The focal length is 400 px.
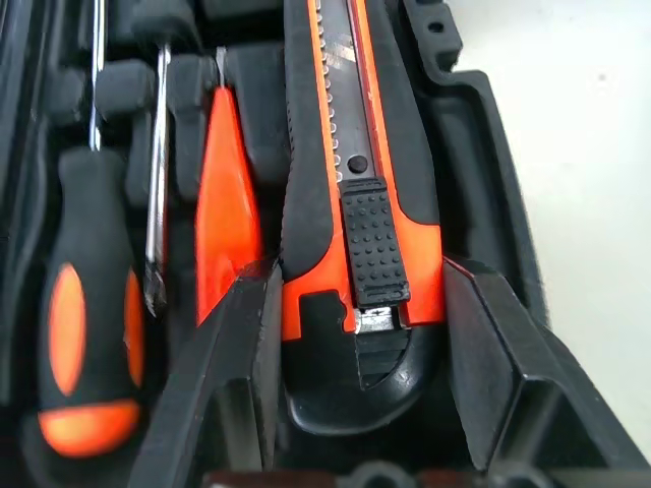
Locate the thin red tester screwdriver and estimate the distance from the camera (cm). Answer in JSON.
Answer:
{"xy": [225, 215], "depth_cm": 10.3}

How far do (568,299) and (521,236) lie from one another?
0.084 ft

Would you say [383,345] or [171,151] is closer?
[383,345]

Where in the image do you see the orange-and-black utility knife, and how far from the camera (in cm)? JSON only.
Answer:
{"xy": [350, 204], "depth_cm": 8.8}

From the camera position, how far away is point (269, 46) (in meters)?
0.123

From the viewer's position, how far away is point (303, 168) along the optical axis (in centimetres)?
9.1

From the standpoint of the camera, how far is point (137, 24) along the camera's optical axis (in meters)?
0.127

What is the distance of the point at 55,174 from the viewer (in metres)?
0.115

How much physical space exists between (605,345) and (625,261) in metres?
0.024

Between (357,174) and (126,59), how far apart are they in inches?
3.77

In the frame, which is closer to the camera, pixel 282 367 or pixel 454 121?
pixel 282 367

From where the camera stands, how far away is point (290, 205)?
0.089 m

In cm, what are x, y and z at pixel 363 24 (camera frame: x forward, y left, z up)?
(10.2, -1.0, 5.7)

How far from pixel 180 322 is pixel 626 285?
0.118m

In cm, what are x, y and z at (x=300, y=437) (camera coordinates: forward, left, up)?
(8.9, 0.5, -4.3)

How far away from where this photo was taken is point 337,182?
0.298ft

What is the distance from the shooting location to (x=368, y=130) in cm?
9.5

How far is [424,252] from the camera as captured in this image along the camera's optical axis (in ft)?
0.281
